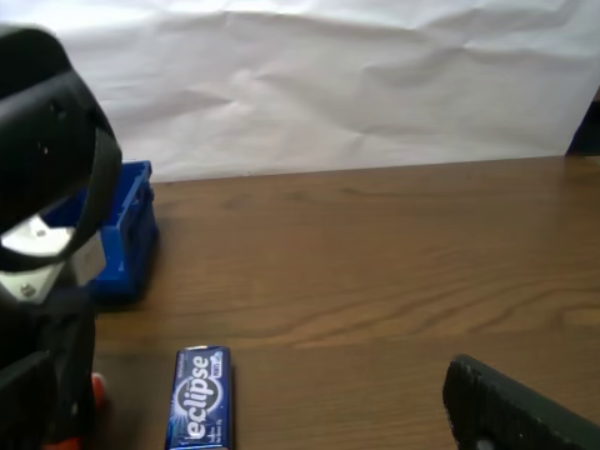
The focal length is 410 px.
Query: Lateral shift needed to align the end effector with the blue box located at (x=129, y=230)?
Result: 11.7 cm left
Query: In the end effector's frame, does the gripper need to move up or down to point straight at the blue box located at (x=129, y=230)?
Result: down
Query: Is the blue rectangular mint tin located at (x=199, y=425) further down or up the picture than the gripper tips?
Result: down
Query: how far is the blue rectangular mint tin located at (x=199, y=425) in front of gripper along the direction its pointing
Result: 8.7 cm
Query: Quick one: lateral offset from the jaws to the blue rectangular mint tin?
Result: 3.5 cm left
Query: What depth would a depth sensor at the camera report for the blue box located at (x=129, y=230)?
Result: 36.8 cm
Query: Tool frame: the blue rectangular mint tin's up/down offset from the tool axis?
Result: 14.7 cm down
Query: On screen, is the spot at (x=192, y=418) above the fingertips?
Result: no
